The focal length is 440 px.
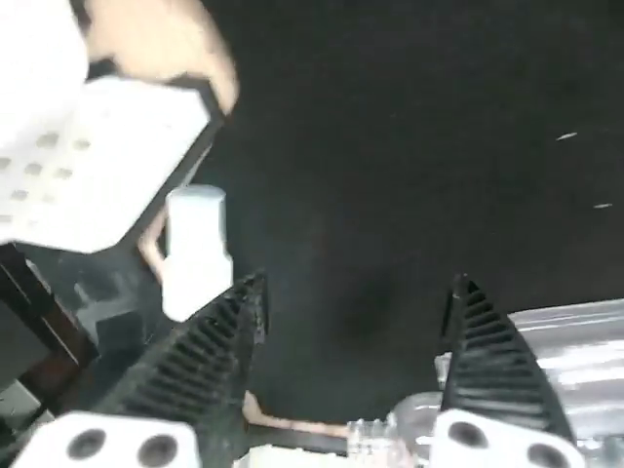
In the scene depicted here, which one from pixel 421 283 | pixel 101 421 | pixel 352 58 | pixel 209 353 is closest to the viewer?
pixel 101 421

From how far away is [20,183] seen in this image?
0.140 m

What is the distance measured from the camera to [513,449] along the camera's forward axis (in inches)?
2.78

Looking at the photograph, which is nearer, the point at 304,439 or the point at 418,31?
the point at 418,31

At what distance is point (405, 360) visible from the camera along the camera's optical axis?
0.179 meters

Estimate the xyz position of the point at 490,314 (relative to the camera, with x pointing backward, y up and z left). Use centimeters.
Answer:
(-10.7, -2.0, -4.4)

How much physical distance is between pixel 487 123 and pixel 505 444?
0.311 feet

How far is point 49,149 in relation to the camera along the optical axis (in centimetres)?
13.5

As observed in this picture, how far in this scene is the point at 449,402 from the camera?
0.084 meters

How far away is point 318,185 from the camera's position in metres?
0.145

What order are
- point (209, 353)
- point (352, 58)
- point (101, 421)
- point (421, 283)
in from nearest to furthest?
1. point (101, 421)
2. point (209, 353)
3. point (352, 58)
4. point (421, 283)

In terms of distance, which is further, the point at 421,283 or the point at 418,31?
the point at 421,283

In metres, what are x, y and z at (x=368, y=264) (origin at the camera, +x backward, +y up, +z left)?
(-0.159, -0.013, -0.022)

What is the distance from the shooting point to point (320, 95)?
0.132m

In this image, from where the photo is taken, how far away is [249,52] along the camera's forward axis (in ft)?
0.418

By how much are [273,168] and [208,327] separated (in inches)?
2.28

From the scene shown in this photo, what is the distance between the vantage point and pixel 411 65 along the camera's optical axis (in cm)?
12.8

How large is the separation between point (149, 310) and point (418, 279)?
0.102m

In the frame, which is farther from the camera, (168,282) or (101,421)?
(168,282)

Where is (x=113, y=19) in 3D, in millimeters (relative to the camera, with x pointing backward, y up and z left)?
(-124, 59, 54)

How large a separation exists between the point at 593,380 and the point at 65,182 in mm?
208

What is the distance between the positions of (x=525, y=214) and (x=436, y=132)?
4.3 centimetres

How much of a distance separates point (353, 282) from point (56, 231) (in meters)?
0.103
